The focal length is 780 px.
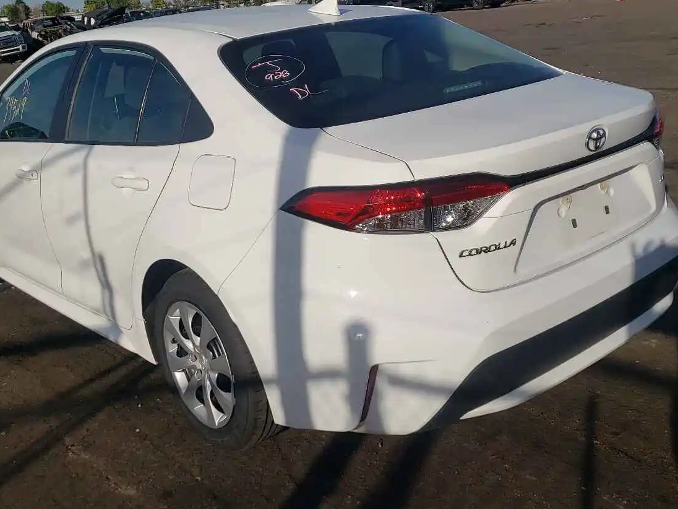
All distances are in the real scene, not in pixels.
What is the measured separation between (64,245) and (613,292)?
254 cm

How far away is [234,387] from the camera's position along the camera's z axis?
9.59 feet

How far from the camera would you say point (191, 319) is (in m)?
3.08

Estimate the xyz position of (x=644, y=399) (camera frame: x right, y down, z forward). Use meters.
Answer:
(1.29, 0.61, 3.31)

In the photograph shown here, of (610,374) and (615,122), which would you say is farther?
(610,374)

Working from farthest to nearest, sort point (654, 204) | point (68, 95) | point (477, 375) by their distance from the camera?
point (68, 95)
point (654, 204)
point (477, 375)

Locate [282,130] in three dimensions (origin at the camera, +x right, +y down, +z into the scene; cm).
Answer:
(-20, -43, 271)

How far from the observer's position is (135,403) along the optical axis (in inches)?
143

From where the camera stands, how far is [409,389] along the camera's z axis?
8.28ft

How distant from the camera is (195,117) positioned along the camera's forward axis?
9.86 ft

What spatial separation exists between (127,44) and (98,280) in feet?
3.58

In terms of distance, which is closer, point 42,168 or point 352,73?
point 352,73

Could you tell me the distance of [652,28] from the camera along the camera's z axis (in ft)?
63.7

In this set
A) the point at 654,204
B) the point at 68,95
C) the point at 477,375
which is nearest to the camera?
the point at 477,375

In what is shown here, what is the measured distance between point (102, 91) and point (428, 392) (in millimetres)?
2180

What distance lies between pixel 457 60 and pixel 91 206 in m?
1.76

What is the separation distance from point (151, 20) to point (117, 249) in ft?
4.18

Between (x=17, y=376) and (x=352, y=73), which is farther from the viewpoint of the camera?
(x=17, y=376)

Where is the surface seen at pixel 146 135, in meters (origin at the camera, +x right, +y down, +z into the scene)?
(-0.81, -0.50, 3.25)

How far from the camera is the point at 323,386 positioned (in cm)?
261

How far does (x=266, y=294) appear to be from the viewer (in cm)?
264

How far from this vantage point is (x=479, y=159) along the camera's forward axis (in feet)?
7.93

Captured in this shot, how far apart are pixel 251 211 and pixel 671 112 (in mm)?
7555
